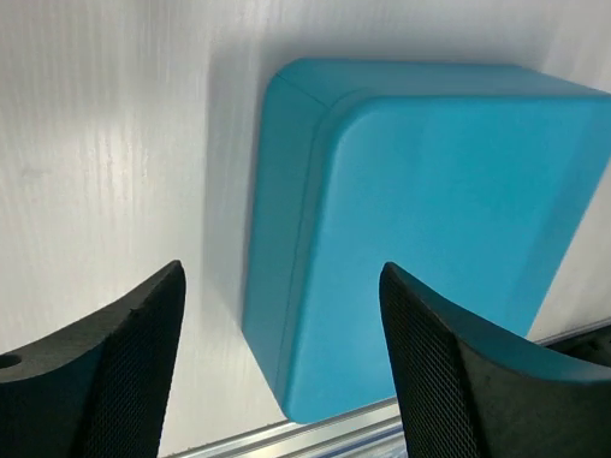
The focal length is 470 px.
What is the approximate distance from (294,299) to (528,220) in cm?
13.2

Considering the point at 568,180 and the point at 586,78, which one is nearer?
the point at 568,180

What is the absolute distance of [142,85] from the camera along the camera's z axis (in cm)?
19.0

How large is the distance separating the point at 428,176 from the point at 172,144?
11.2cm

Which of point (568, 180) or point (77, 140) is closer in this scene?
point (77, 140)

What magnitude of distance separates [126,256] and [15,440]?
178mm

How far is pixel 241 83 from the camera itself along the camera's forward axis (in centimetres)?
20.8

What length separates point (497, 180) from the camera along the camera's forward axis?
0.220m

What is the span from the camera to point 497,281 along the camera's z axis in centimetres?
26.6

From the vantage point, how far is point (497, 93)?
201mm

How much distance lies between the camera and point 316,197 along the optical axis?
0.601 feet

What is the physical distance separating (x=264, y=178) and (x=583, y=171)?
0.169m

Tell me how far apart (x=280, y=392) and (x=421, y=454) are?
14.2cm

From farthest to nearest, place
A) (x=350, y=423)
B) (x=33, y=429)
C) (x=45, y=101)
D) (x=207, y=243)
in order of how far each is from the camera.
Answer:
1. (x=350, y=423)
2. (x=207, y=243)
3. (x=45, y=101)
4. (x=33, y=429)

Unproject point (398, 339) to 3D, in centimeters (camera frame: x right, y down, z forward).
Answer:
(2.6, 3.0, 13.1)

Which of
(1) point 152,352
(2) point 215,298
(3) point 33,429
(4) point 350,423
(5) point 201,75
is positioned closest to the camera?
(3) point 33,429

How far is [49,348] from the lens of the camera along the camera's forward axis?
0.083m

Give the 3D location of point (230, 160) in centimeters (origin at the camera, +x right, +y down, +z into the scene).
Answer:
(-3.6, -3.3, 22.5)

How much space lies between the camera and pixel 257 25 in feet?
0.651

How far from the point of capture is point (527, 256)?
267 millimetres

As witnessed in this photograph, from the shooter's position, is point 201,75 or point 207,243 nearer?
point 201,75

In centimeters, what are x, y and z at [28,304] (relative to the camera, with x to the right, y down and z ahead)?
(-13.0, 3.5, 21.7)

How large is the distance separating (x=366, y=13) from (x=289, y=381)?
0.179 meters
